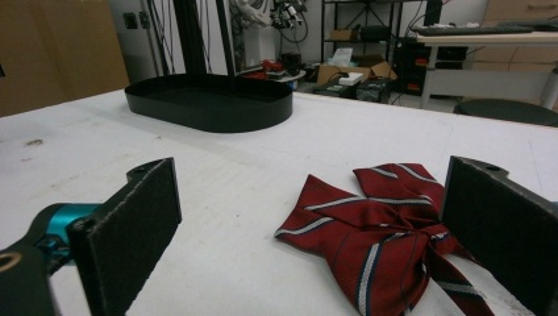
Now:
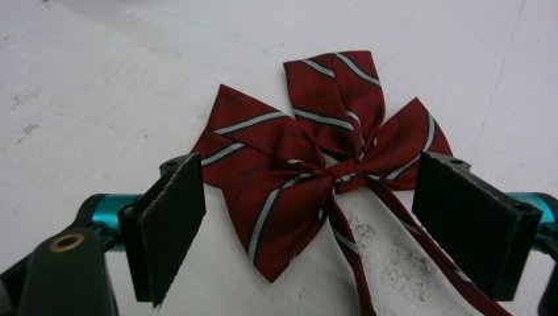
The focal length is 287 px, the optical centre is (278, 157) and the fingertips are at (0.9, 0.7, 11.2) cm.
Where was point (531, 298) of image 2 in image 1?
out of view
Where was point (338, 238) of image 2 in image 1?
[449, 290]
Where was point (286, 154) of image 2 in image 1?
[376, 221]
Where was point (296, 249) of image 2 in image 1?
[409, 301]
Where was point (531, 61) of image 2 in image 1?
out of view
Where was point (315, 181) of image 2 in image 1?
[411, 237]
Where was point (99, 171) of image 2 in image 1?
[194, 238]
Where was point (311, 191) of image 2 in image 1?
[410, 245]
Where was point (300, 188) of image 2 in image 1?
[400, 242]
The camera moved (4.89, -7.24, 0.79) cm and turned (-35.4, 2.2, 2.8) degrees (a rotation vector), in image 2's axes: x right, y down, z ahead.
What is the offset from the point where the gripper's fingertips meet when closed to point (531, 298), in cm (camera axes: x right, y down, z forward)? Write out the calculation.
Match in image 1: out of view, so can't triangulate
Depth by eye ~ 13.1 cm
Right of the camera = (x - centre x) * depth / focal length = (531 - 278) * 13.1 / 287 = 11.5 cm
Down from the camera = (y - centre y) * depth / focal length = (298 - 157) * 13.1 / 287 = 6.4 cm
From the fingertips = (right, down, depth) - fingertips = (11.5, 6.4, 13.1) - (0.9, 0.7, 11.2) = (10.6, 5.7, 1.9) cm
Would closing now pinch that exact spot? no
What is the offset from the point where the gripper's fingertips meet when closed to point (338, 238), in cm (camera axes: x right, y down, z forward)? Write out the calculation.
Match in image 1: (449, 290)
Lens distortion: small
Without the rotation = (449, 290) rotated by (35.4, -2.2, -2.8) degrees = (425, 95)
Disparity in y = 95 - 238 = -143 px
Pixels from centre = 95 - 157 = -62 px
Depth = (focal length * move down - pixels from centre * move ahead) / disparity = (287 * (-7.24) - (-62) * 0.79) / (-143) = (-2077.88 - (-48.98)) / (-143) = -2028.9 / (-143) = 14.2 cm
Right of the camera = (x - centre x) * depth / focal length = (338 - 278) * 14.2 / 287 = 3.0 cm
Down from the camera = (y - centre y) * depth / focal length = (238 - 157) * 14.2 / 287 = 4.0 cm
From the fingertips = (right, down, depth) - fingertips = (3.0, 4.0, 14.2) - (0.9, 0.7, 11.2) = (2.1, 3.3, 3.0) cm
Would closing now pinch that exact spot? no
